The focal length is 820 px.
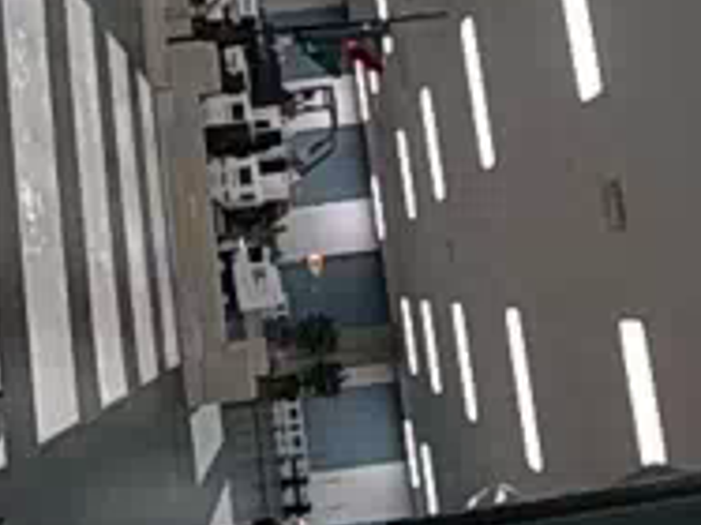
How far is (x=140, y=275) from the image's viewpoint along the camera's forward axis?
5.27 m

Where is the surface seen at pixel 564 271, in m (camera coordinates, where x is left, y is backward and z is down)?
(-1.331, -5.265, 0.046)

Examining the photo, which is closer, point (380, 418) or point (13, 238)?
point (13, 238)

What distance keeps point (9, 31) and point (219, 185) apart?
20.605 ft

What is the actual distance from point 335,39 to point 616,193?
3238 millimetres

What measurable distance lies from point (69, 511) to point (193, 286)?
3.72 metres

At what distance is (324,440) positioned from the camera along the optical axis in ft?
46.55

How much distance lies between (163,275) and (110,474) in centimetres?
220.9

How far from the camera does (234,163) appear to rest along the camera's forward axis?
9387 mm

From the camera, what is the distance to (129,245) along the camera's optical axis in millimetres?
5009

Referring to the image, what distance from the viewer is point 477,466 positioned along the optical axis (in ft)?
29.38

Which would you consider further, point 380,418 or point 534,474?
point 380,418

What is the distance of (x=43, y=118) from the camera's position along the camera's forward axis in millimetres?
3483

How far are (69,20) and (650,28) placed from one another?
2.84 meters

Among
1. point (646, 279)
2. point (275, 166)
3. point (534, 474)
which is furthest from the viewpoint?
point (275, 166)

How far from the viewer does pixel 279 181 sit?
33.240ft

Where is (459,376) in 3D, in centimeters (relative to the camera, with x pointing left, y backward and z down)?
(-117.2, -926.5, 123.9)

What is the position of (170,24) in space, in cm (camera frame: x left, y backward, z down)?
(159.2, -692.2, -210.0)

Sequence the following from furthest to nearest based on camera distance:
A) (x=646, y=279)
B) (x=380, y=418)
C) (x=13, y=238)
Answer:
(x=380, y=418)
(x=646, y=279)
(x=13, y=238)

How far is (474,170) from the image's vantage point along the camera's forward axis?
7.27 m

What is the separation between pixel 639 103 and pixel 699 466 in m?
1.65

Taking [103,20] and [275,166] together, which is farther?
[275,166]

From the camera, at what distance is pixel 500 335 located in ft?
23.55
